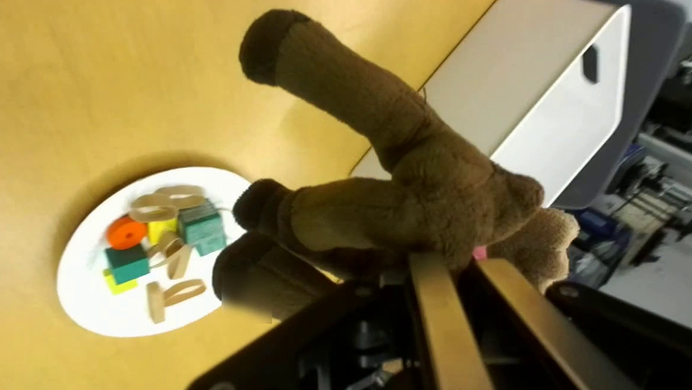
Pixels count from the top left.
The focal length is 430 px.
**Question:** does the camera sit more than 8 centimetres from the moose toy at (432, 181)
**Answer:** yes

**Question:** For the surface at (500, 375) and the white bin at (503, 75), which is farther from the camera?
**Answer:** the white bin at (503, 75)

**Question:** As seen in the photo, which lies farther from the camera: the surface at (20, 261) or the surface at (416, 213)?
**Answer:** the surface at (20, 261)

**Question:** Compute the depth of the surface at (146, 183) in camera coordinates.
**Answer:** 42.1 centimetres

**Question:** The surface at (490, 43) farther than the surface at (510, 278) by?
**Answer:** 46.8 centimetres

